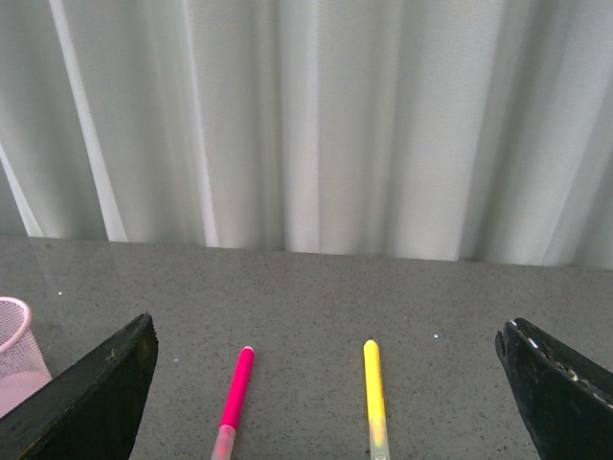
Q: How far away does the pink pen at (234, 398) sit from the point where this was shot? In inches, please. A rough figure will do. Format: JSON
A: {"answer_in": 17}
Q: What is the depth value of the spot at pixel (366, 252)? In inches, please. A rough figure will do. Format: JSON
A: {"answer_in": 29}
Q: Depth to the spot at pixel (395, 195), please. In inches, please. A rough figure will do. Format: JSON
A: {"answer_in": 26}
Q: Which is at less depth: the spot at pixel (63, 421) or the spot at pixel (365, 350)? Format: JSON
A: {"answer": "spot at pixel (63, 421)"}
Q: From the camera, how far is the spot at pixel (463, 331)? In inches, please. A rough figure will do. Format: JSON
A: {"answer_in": 21}
